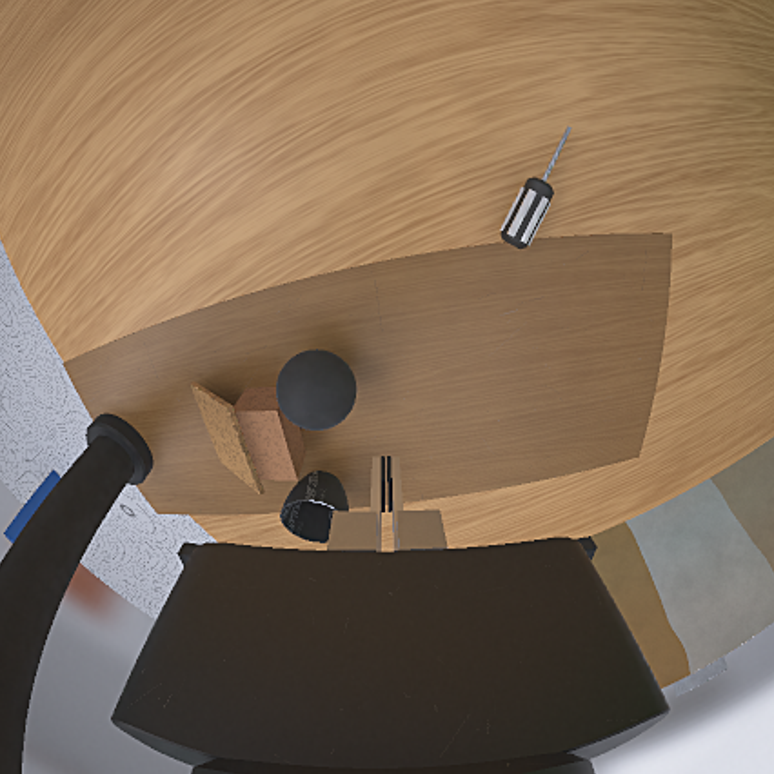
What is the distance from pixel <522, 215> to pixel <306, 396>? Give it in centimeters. 17
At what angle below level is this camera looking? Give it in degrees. 60
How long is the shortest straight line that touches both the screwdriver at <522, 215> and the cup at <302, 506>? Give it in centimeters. 24
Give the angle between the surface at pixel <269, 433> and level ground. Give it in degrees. 0
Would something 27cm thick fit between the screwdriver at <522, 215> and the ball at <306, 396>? Nope.
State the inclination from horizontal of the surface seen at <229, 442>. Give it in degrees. 35
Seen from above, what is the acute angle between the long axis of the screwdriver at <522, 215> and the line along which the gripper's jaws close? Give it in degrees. 67
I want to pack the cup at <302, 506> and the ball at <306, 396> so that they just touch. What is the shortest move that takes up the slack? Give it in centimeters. 7
